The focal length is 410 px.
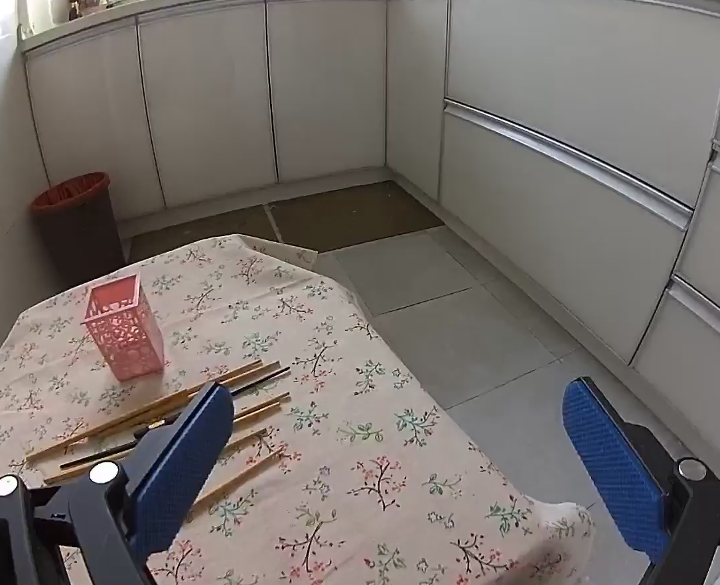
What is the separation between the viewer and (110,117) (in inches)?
39.23

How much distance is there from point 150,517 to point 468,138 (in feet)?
3.352

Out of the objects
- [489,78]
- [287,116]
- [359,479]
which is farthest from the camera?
[287,116]

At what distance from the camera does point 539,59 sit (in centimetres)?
63.9

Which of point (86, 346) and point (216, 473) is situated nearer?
point (216, 473)

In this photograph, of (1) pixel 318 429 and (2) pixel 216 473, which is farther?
(1) pixel 318 429

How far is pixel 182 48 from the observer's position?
97.1 centimetres

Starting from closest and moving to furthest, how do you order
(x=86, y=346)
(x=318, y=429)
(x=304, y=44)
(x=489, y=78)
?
(x=318, y=429) < (x=86, y=346) < (x=489, y=78) < (x=304, y=44)

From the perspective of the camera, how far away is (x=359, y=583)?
254 millimetres

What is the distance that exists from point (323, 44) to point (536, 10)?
0.736 m

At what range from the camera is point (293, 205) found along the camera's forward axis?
55.22 inches

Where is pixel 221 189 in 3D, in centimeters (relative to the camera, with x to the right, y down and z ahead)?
(-46.7, -33.8, 128.7)

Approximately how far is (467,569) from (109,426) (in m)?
0.378

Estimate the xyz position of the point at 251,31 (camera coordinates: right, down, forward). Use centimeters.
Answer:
(-34.6, -77.2, 101.8)

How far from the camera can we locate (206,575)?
10.04 inches

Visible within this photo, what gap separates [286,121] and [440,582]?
128.0cm

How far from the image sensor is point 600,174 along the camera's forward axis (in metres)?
0.599

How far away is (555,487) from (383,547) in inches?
16.18

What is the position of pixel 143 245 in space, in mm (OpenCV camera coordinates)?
(-722, -145, 1220)

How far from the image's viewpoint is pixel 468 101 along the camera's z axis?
894 millimetres

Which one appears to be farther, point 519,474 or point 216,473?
point 519,474

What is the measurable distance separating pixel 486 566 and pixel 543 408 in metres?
0.489

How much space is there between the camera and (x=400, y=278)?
40.74 inches
